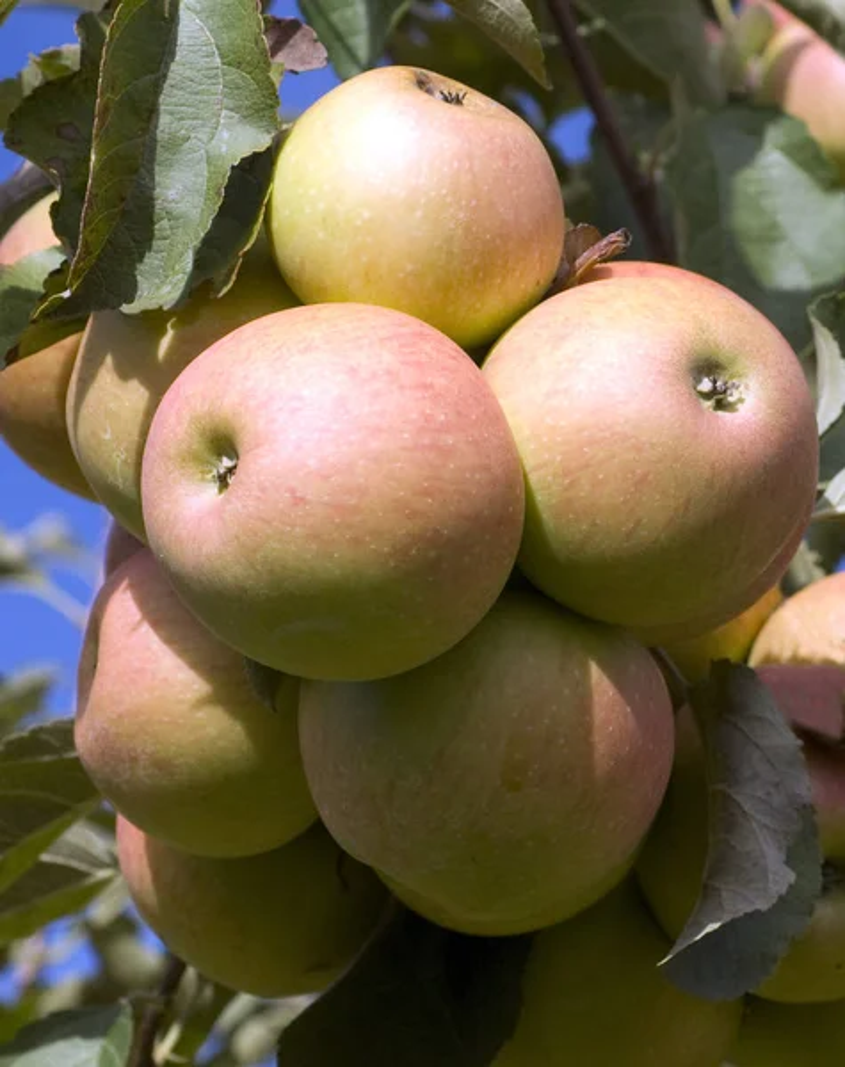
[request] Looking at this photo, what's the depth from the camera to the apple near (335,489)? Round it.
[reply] Its depth is about 45 cm.
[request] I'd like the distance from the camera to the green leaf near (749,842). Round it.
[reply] Roughly 50 cm.
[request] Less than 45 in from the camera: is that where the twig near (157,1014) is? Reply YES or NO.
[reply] YES
